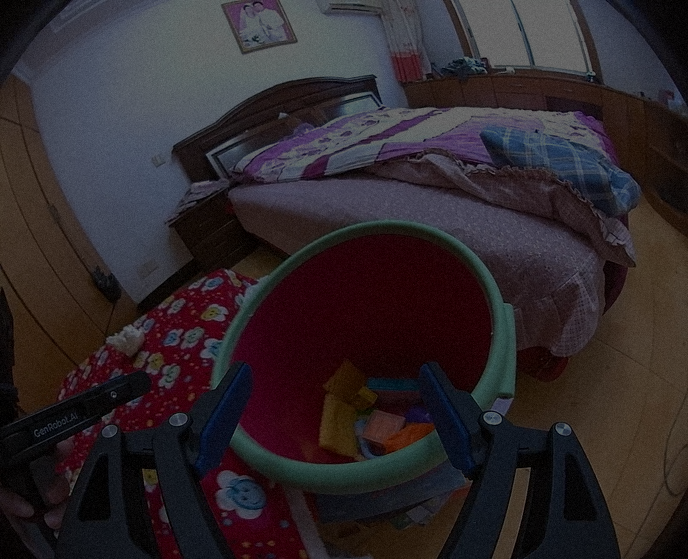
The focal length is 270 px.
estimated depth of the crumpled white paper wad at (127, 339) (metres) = 0.29
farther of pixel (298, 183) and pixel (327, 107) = pixel (327, 107)
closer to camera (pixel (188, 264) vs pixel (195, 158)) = pixel (195, 158)
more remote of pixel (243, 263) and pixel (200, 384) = pixel (243, 263)
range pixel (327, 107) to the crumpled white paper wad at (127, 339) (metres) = 2.46
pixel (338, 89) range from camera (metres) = 1.99
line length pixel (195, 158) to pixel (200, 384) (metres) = 1.99
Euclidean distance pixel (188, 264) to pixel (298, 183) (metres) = 1.31
